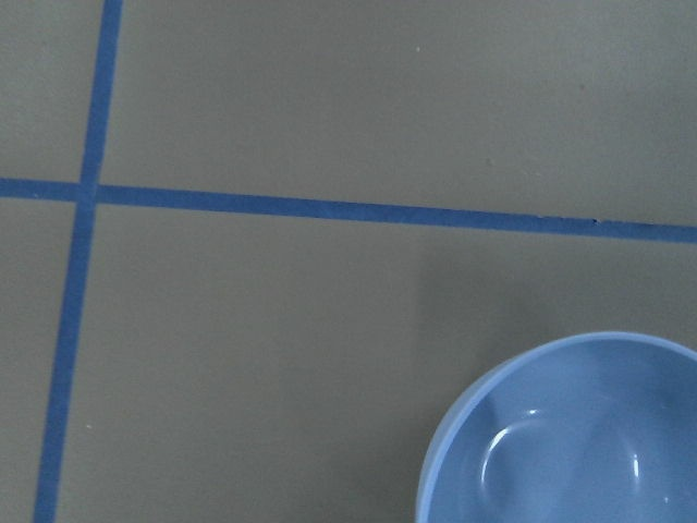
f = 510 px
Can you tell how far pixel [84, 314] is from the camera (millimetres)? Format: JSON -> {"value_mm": 242}
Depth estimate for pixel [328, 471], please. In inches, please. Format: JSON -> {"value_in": 9.6}
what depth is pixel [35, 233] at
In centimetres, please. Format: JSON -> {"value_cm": 24.4}
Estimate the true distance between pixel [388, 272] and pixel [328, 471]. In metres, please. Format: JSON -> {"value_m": 0.101}
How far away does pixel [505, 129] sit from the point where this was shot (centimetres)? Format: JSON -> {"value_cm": 27.1}
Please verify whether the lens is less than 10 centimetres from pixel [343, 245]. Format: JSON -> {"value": false}
